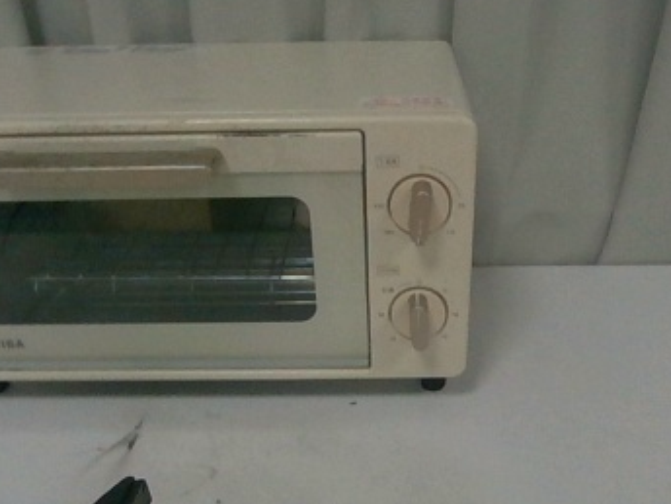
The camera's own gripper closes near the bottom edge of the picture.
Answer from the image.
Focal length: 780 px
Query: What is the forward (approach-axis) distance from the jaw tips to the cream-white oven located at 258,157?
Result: 13.1 in
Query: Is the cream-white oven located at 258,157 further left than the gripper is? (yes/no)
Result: Yes
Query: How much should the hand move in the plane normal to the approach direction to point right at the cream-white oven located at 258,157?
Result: Left by 2.8 in / down by 2.8 in
